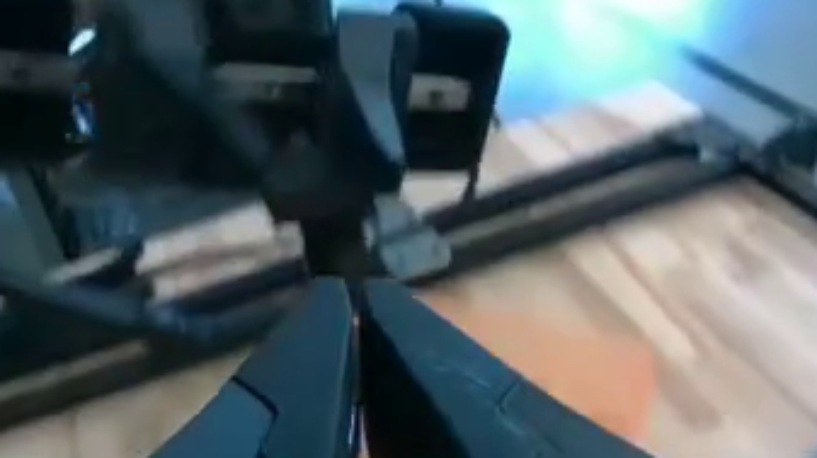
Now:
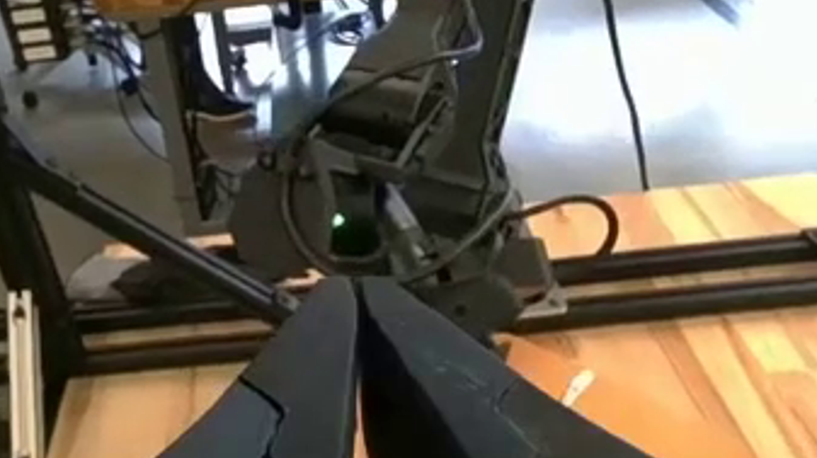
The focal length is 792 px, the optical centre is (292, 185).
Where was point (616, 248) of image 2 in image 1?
[481, 188]
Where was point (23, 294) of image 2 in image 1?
out of view
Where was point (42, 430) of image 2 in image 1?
out of view
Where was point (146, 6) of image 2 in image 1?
out of view
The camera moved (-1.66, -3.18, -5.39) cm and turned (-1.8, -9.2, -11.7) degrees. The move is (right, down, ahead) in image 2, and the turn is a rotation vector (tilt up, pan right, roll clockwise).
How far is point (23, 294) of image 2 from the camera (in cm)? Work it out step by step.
Same point in image 1: out of view, so can't triangulate
Estimated depth ≈ 65.2 cm
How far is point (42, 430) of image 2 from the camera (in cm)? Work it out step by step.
Same point in image 1: out of view, so can't triangulate
Estimated depth ≈ 64.1 cm
